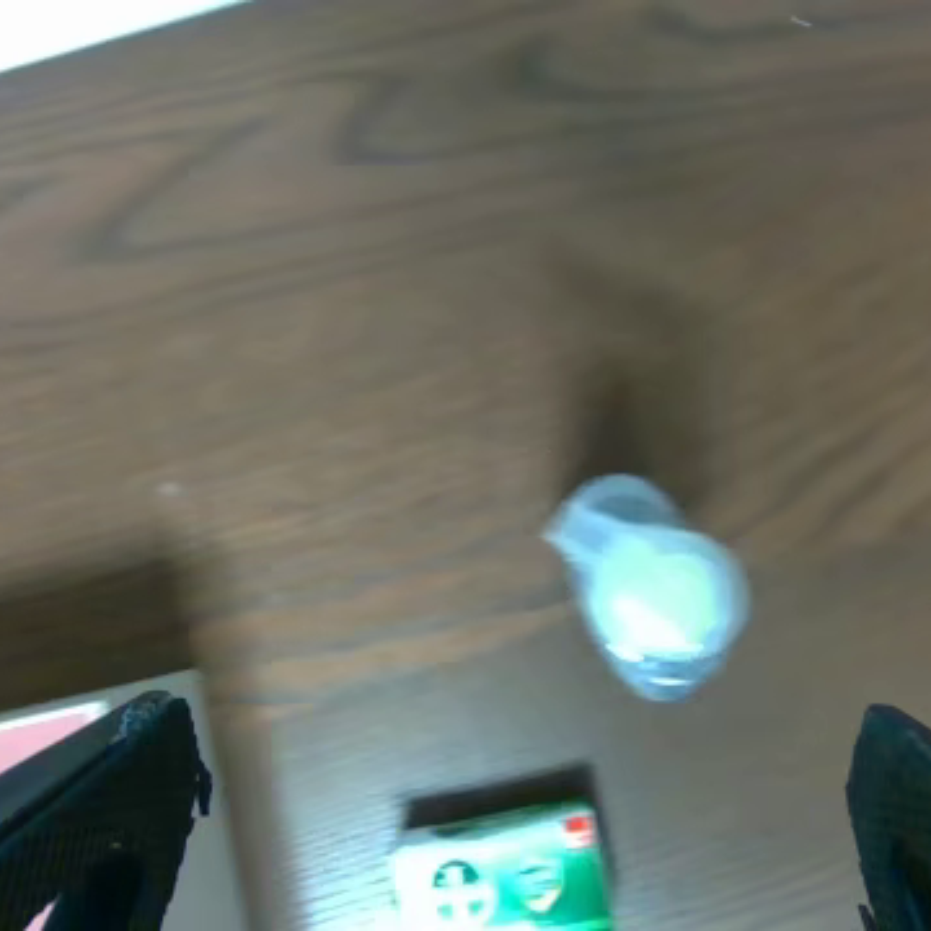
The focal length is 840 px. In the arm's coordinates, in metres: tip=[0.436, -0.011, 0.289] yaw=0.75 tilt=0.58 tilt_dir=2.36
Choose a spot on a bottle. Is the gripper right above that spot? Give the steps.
Bottle: pixel (660, 583)
Going straight down, the gripper lands at: (529, 635)
Gap right in the image ~ 0.039 m
Gap up in the image ~ 0.023 m
Image right, in the arm's axes = (cos(yaw), sin(yaw)) = (cos(0.75), sin(0.75)) = (0.732, 0.682)
Image up, in the arm's axes = (-sin(yaw), cos(yaw)) = (-0.682, 0.732)
Move = gap right * image right + gap up * image up = 0.039 * (0.732, 0.682) + 0.023 * (-0.682, 0.732) = (0.013, 0.043) m
Target = tip + move = (0.436, -0.011) + (0.013, 0.043) = (0.449, 0.032) m
Length of the move = sqrt(0.013**2 + 0.043**2) = 0.045 m
Lined up (within 0.02 m)? 0.045 >= 0.02, so no
